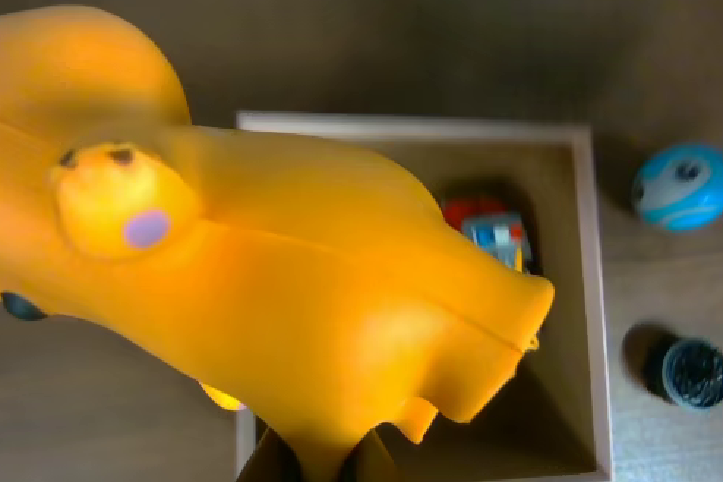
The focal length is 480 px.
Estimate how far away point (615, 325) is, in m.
0.357
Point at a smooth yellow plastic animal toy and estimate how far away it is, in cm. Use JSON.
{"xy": [256, 249], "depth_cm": 7.3}
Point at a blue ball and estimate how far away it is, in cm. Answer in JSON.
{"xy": [685, 180], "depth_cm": 31.9}
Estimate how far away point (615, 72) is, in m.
0.378
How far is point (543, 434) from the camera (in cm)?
30.1
